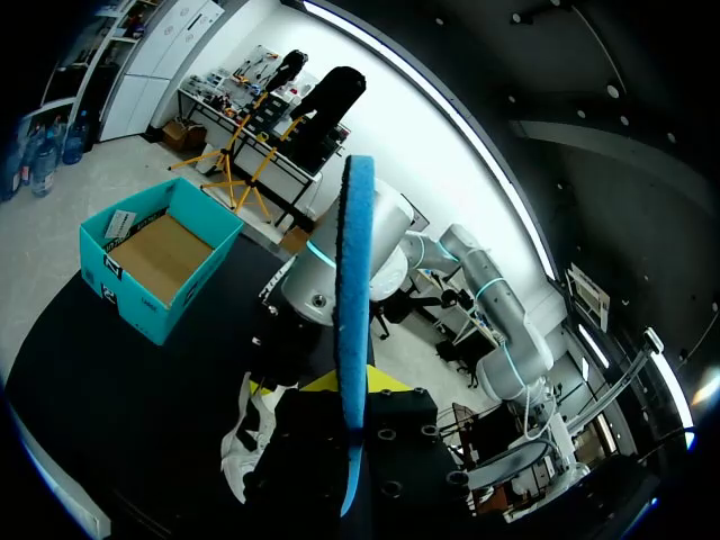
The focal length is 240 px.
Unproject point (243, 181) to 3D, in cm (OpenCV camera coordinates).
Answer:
(-113.7, -93.7, 204.1)

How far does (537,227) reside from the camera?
2.83 m

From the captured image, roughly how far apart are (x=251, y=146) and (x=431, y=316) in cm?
410.4

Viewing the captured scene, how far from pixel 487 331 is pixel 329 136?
4.07 m

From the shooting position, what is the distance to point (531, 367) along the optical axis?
1.301ft

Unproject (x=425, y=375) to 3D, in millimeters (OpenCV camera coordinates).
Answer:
(877, 1283, 2795)

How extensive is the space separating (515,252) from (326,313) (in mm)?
4357

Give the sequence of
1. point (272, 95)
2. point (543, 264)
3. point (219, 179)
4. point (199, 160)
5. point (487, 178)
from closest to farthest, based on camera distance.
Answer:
point (272, 95)
point (199, 160)
point (219, 179)
point (487, 178)
point (543, 264)

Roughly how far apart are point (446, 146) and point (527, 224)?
5.727 ft

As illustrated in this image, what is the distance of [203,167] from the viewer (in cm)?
220.0

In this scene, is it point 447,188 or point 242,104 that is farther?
point 447,188

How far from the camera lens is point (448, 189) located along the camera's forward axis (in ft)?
9.92

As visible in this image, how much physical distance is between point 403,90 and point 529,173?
6.658 ft

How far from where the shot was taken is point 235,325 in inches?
22.51

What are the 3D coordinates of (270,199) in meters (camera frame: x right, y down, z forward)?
(-1.214, -1.060, 3.036)

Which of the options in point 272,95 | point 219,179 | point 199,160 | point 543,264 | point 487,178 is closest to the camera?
point 272,95

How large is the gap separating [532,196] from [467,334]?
99.45 inches

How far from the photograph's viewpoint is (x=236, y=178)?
2760 millimetres

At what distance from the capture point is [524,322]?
43.9 cm

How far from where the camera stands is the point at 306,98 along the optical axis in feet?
4.75

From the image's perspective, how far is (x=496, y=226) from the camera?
10.850 ft

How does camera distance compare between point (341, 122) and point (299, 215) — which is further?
point (299, 215)

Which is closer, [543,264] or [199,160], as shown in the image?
[199,160]
